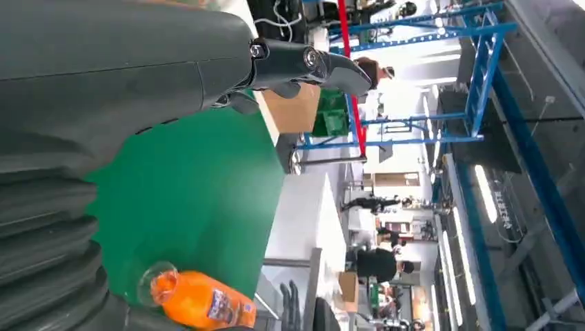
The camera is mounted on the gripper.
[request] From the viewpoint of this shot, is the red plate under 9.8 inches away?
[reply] no red plate in this image
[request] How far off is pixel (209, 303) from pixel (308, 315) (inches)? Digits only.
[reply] 34.5
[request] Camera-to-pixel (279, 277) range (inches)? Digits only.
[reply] 60.5
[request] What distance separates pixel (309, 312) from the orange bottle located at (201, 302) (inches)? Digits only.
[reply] 34.8
